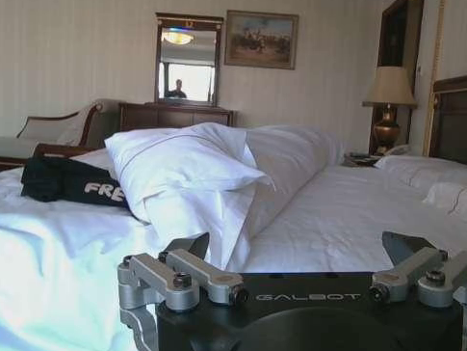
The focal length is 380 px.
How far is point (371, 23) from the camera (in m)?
4.193
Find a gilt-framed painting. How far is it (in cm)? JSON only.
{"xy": [260, 39], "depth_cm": 417.9}
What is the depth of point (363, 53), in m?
4.223
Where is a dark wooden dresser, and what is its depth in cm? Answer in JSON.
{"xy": [136, 116], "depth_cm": 378.4}
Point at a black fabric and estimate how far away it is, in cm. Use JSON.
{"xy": [50, 178], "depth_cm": 96.4}
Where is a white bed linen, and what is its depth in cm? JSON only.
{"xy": [328, 229], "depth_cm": 105.6}
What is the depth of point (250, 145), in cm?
140.3
